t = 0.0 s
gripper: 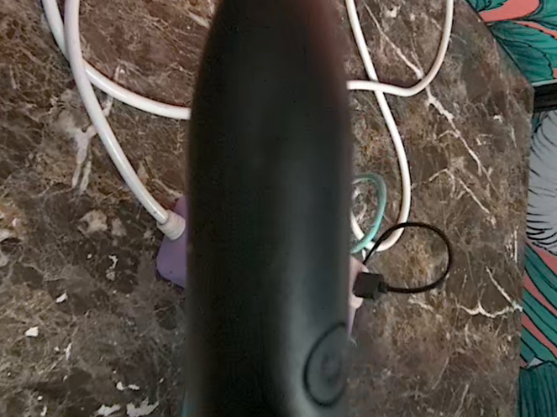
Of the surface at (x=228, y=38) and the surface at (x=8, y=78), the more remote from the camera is the surface at (x=8, y=78).
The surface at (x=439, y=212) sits 593 mm from the camera.
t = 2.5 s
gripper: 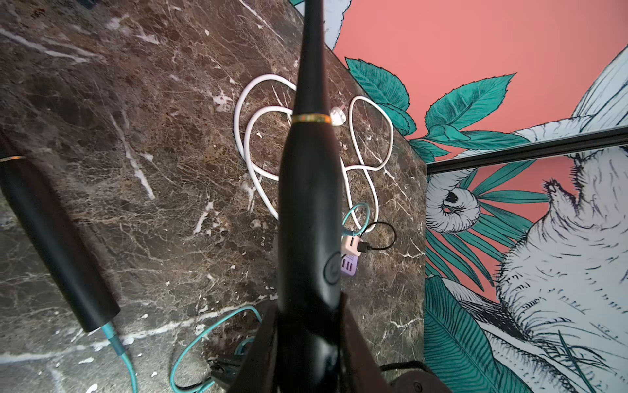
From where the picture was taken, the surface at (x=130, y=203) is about 217 mm away.
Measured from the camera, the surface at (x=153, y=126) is 237 mm away.
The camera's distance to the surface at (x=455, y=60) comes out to 486 mm.
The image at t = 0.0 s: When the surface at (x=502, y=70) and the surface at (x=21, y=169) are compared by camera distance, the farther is the surface at (x=502, y=70).
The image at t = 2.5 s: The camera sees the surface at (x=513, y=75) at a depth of 491 mm.
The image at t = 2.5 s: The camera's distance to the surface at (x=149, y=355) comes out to 214 mm.
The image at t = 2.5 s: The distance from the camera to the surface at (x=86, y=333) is 187 mm.
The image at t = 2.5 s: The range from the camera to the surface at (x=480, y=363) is 590 mm.
